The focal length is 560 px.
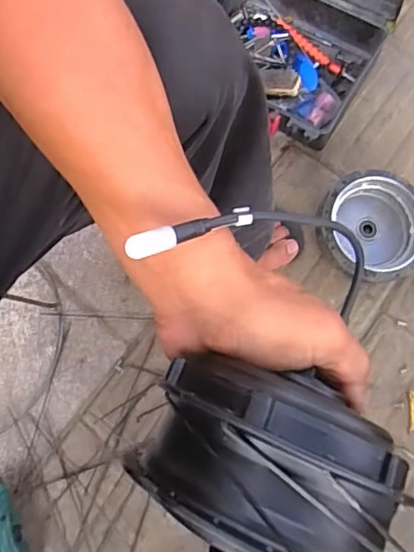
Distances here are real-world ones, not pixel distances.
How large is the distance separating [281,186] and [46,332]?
406 millimetres

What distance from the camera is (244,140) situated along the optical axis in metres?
0.478

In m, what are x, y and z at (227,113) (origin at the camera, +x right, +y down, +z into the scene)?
(0.015, -0.122, 0.402)

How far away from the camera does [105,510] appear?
81.4cm

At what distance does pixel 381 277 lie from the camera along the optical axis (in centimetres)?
75.6

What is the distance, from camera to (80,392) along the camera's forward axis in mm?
841

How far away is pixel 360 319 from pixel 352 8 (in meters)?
0.464

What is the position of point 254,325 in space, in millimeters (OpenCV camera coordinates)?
(26, 23, 315)

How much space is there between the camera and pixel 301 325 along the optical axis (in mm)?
316

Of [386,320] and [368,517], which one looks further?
[386,320]

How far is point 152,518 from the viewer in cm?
82.5

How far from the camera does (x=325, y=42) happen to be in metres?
0.873

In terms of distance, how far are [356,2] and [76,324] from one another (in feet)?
2.098

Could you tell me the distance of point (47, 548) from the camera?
2.707 ft

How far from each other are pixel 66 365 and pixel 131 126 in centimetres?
60.2

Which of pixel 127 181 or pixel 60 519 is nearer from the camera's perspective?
pixel 127 181

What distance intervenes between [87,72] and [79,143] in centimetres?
4.0

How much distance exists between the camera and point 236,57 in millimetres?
366

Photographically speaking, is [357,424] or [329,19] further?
[329,19]

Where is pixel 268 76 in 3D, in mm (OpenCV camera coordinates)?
(95, -308, 814)

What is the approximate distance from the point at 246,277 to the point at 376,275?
482 mm
